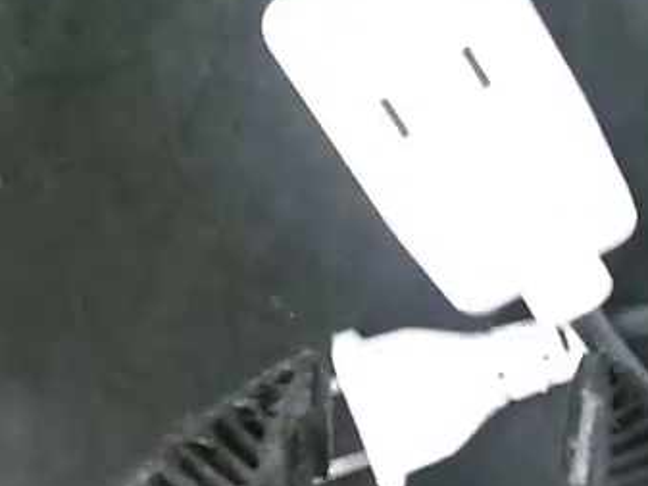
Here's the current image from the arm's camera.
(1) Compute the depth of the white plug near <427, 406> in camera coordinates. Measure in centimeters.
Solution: 12.6 centimeters
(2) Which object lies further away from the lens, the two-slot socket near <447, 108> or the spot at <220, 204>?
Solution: The spot at <220, 204>
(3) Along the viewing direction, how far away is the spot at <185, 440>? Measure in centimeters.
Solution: 10.9 centimeters
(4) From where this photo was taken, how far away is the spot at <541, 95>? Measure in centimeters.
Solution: 11.5 centimeters
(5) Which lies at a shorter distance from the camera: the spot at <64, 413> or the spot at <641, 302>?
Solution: The spot at <641, 302>
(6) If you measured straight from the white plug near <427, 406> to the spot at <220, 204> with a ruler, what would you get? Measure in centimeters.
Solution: 4.7 centimeters
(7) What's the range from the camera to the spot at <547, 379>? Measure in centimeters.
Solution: 13.1 centimeters
